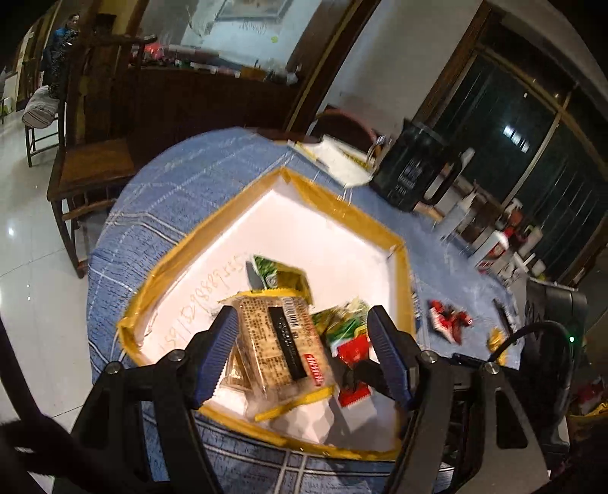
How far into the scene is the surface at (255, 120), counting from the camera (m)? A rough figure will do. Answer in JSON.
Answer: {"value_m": 1.37}
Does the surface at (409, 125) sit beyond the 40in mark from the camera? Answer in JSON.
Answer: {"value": false}
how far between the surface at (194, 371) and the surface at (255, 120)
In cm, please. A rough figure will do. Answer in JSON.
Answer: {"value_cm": 161}
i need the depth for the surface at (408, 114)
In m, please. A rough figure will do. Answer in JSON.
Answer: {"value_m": 1.41}
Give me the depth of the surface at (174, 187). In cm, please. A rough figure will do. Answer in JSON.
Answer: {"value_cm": 26}
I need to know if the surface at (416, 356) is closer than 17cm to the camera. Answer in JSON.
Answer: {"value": true}
